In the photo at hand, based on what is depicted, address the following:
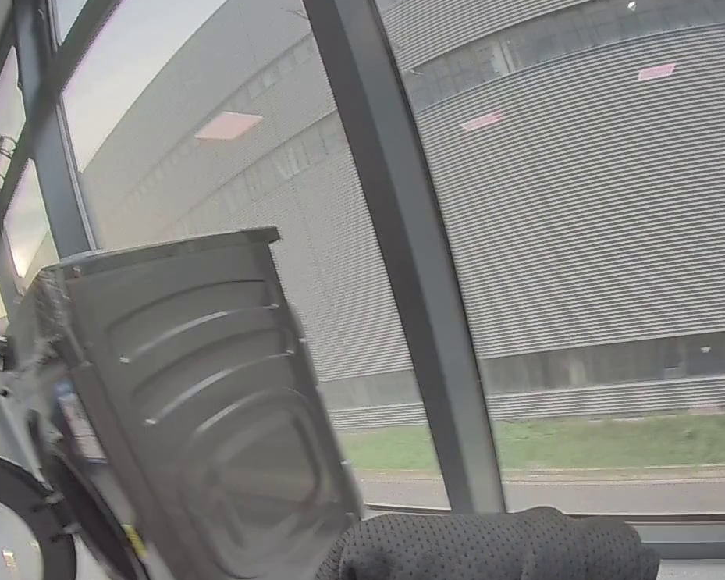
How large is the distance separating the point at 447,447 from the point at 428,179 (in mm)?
550

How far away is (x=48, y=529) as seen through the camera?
64.0 cm

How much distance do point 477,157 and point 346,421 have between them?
0.738 metres

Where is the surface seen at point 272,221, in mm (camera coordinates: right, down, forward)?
(-232, -183, 1077)

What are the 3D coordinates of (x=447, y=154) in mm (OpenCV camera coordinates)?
(164, -275, 813)

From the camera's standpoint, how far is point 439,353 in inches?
29.22

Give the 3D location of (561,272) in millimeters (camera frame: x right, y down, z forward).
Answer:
(374, -48, 735)

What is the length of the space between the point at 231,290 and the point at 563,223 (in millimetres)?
591

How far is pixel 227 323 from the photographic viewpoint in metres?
0.606

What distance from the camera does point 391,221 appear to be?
2.451ft

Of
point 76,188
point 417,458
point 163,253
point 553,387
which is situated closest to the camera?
point 163,253

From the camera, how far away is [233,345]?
1.985ft

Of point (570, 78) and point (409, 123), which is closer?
point (570, 78)

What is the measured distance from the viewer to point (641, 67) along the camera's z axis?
590 mm

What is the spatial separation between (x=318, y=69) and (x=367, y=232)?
1.328 feet

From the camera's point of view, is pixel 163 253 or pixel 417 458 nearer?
pixel 163 253

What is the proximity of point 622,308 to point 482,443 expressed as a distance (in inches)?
16.01

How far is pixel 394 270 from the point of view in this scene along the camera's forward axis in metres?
0.759

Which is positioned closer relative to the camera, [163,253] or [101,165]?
[163,253]

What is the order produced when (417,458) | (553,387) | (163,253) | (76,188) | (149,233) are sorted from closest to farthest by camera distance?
(163,253) < (553,387) < (417,458) < (149,233) < (76,188)

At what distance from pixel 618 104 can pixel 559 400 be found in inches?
22.85

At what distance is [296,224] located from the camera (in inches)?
40.74

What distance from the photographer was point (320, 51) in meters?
0.757
